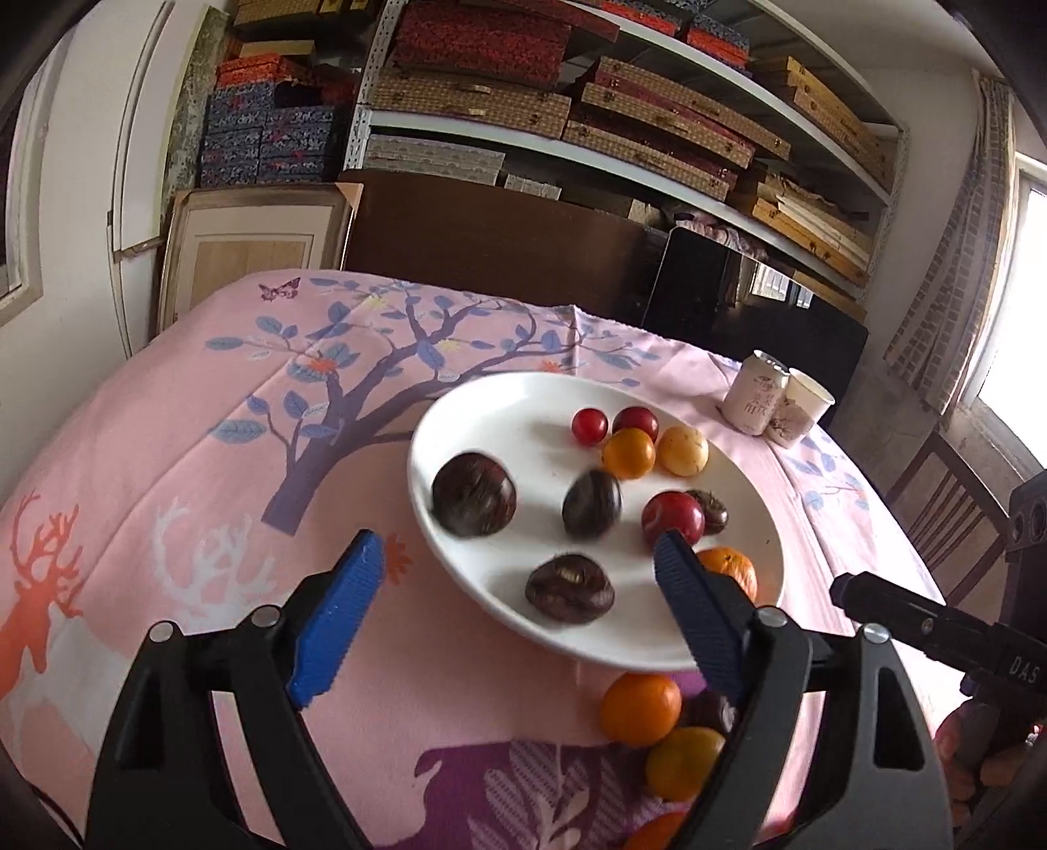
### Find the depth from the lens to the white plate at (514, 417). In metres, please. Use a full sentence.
Along the camera's viewing axis, the white plate at (514, 417) is 0.306 m out.

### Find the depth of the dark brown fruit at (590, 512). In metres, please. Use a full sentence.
Along the camera's viewing axis, the dark brown fruit at (590, 512) is 0.218 m out.

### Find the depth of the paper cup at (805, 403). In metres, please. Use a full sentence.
Along the camera's viewing axis, the paper cup at (805, 403) is 0.391 m out.

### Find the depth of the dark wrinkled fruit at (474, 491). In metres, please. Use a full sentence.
Along the camera's viewing axis, the dark wrinkled fruit at (474, 491) is 0.196 m out.

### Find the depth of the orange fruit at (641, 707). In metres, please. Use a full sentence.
Along the camera's viewing axis, the orange fruit at (641, 707) is 0.132 m out.

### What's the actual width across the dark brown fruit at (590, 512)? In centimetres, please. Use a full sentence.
A gripper closing on the dark brown fruit at (590, 512) needs an opening of about 3.3 cm.

